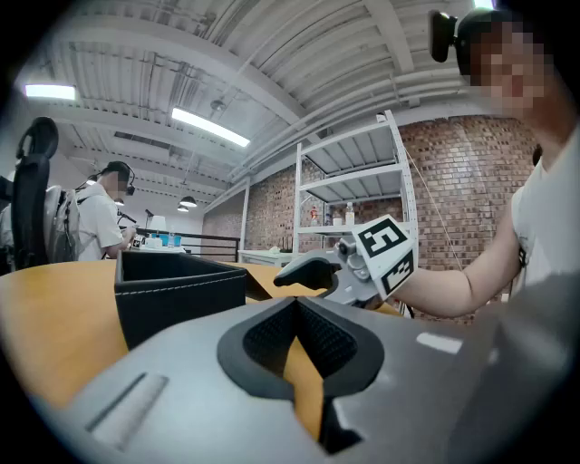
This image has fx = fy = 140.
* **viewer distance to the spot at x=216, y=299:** 0.151 m
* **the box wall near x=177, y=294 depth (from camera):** 0.109 m
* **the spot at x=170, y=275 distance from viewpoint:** 0.293 m
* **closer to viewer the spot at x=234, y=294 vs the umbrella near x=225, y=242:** no umbrella visible
